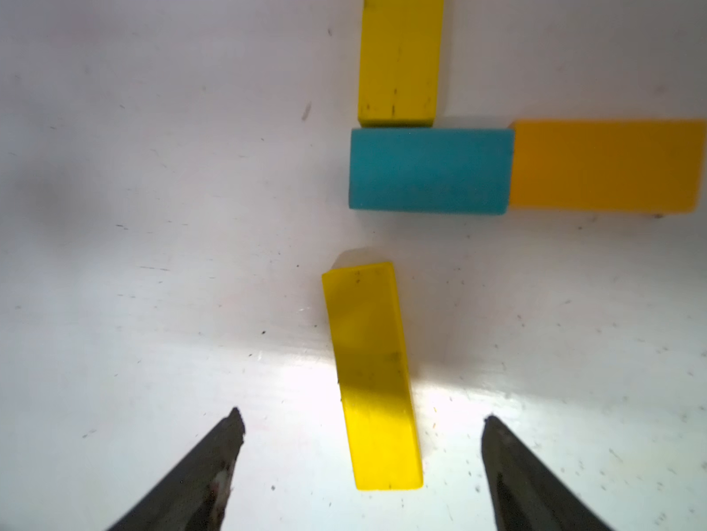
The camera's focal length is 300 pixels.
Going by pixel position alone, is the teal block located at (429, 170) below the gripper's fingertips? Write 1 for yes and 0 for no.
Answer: 0
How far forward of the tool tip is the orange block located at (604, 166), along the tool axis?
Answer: about 4.6 cm
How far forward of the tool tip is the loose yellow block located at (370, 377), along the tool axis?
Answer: about 2.9 cm
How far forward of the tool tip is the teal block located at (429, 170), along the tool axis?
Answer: about 5.3 cm
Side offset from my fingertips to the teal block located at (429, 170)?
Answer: 2.8 cm to the right
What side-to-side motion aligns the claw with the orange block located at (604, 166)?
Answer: 8.7 cm to the right
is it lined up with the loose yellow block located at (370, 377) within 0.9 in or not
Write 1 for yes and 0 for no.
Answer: 1
